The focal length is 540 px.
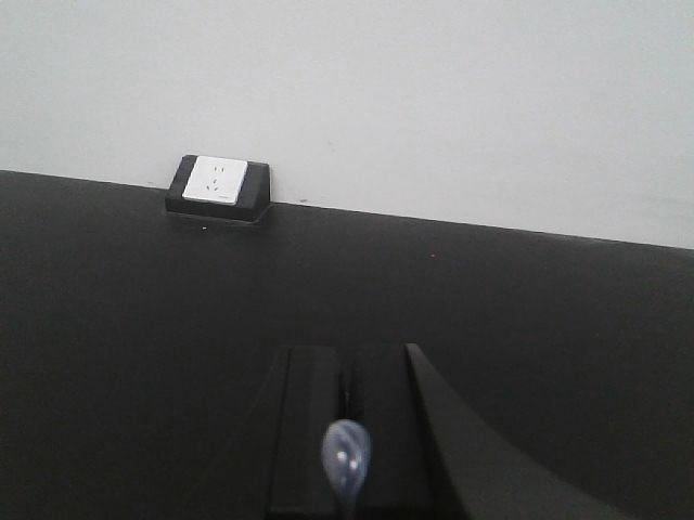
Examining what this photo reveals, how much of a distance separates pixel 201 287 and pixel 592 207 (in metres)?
0.581

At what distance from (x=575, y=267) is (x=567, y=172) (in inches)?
5.84

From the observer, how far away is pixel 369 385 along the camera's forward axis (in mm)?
104

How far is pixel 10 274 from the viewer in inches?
25.15

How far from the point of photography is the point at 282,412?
94 mm

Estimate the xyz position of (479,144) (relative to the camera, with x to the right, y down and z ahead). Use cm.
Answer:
(19.7, -14.6, 79.5)

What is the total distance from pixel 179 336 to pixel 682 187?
716 mm

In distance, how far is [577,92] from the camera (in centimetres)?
74.3

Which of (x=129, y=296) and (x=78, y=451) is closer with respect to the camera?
(x=78, y=451)

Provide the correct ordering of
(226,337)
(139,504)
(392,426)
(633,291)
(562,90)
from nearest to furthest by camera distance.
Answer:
(392,426), (139,504), (226,337), (633,291), (562,90)

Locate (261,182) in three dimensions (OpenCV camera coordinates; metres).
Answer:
(-0.134, -0.095, 0.846)

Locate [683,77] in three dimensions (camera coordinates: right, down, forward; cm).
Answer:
(44.6, -21.9, 71.4)

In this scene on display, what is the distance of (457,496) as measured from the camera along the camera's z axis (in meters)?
0.070

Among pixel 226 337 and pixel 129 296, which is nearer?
pixel 226 337

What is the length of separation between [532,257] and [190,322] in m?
0.473

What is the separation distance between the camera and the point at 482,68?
0.749 m

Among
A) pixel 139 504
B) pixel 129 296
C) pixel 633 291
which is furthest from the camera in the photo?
pixel 633 291

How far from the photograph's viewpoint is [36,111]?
88.2 cm

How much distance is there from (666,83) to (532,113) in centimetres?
17.1

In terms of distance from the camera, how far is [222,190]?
82.7 cm

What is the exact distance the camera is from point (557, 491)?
70 mm

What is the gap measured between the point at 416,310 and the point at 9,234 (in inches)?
21.92

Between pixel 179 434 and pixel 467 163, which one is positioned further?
pixel 467 163
